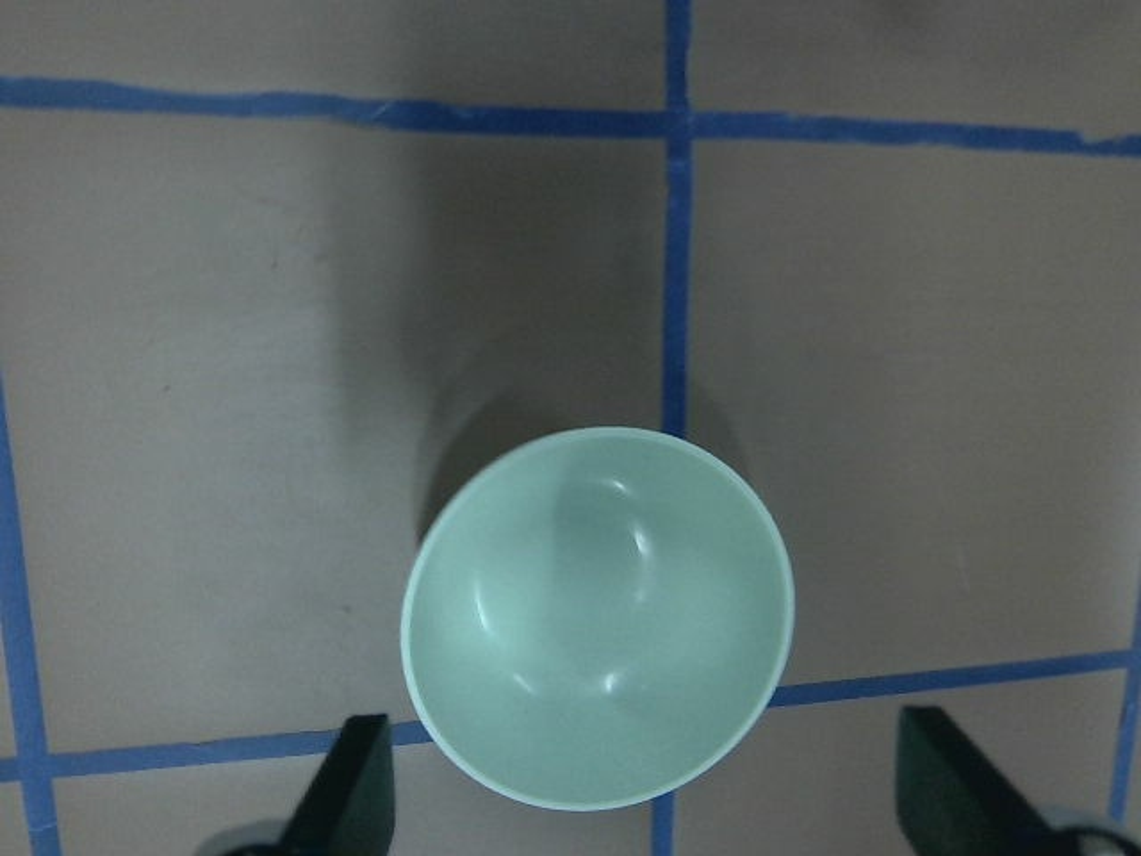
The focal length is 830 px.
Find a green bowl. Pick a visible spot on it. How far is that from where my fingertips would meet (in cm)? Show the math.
Where the fingertips would meet: at (639, 727), depth ≈ 16.0 cm
Green bowl: at (596, 623), depth ≈ 32.9 cm
Ahead = object depth − fingertip depth = 32.9 − 16.0 = 16.9 cm
Right of the fingertips ≈ -0.4 cm
Down from the fingertips ≈ 1.9 cm
Straight-line distance = √(ahead² + right² + down²) = √(16.9² + (-0.4)² + 1.9²) = 17.0 cm
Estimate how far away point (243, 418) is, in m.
0.293
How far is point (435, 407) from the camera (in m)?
0.307
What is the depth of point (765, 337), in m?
0.330
